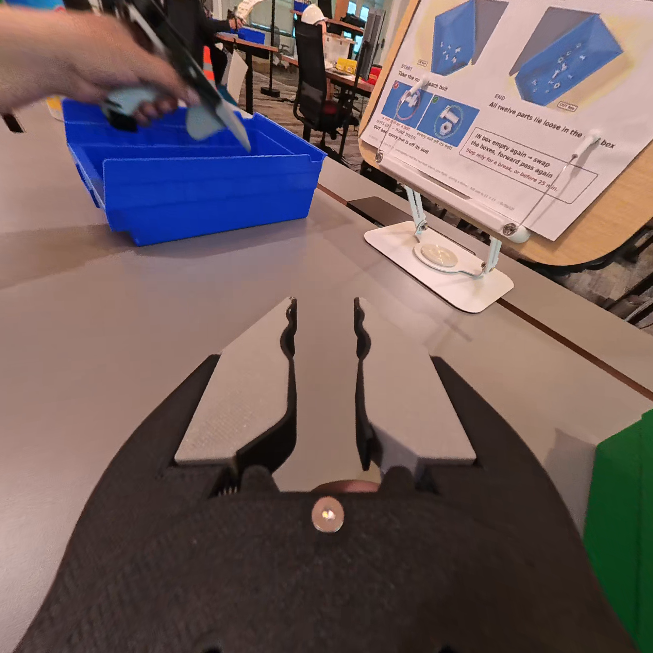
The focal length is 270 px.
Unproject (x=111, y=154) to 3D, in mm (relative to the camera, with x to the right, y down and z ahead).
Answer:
(-320, -255, 407)

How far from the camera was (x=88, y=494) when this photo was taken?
17.0 cm

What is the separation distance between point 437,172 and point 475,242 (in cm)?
28.0

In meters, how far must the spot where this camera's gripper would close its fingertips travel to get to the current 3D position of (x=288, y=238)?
0.301

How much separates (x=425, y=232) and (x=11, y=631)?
61.2cm

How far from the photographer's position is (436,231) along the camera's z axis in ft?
1.815

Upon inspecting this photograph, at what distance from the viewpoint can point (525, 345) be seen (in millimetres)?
355

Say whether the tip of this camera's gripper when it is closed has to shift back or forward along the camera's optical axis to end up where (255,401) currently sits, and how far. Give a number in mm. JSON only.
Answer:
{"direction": "back", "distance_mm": 76}

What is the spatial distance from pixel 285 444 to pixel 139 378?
0.692 feet

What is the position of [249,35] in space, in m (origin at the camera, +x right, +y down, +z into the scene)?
(-0.944, -3.563, 3.359)

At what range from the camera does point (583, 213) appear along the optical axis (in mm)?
248

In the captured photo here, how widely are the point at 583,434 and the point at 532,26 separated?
39.2cm

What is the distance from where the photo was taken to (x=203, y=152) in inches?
18.86

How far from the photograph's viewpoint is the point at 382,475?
0.690 ft

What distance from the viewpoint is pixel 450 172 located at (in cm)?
31.5

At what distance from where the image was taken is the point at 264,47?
3323 mm

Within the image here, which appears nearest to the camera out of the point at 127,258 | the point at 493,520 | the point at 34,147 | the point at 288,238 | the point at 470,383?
the point at 493,520

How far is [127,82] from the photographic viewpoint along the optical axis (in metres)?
0.283

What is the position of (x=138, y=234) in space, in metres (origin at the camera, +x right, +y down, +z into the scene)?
(-0.224, -0.110, 0.327)

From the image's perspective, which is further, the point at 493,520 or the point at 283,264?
the point at 283,264

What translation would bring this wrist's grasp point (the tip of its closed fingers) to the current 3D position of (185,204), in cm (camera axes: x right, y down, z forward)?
(-17.1, -13.3, 18.0)

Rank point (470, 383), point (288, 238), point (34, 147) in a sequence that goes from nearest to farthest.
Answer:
point (470, 383) < point (288, 238) < point (34, 147)

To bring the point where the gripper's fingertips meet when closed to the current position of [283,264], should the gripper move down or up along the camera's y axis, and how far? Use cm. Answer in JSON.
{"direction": "up", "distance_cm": 7.1}

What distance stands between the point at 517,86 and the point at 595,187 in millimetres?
126

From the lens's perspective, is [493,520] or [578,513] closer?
[493,520]

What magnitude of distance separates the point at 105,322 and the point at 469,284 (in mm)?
466

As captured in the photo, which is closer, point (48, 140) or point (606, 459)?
point (606, 459)
